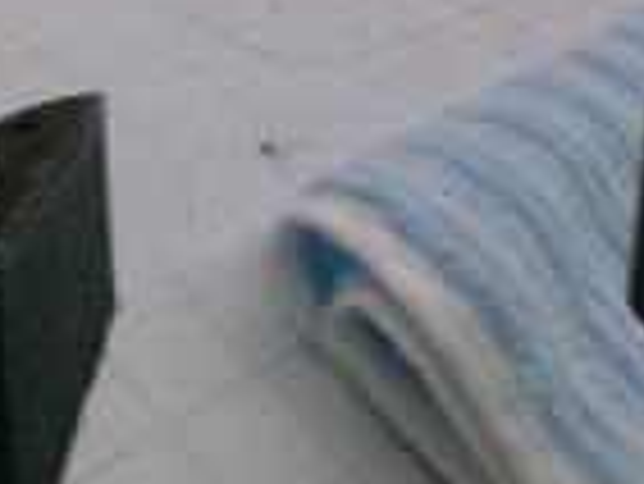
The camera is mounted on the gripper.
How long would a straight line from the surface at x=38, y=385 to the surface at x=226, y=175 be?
13.1 cm or so.
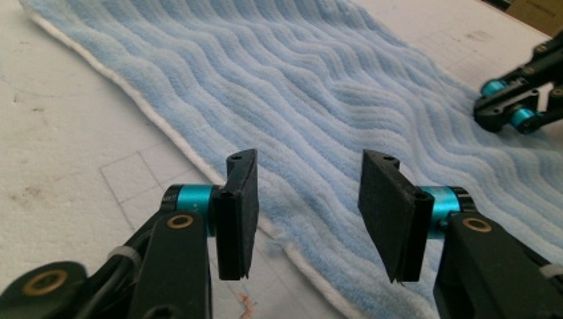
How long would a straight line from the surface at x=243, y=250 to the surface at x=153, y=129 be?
11.9 cm or so.
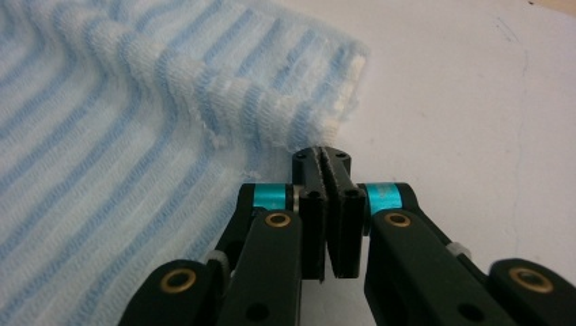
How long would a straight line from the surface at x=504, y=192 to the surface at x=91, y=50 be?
19.3 cm or so.
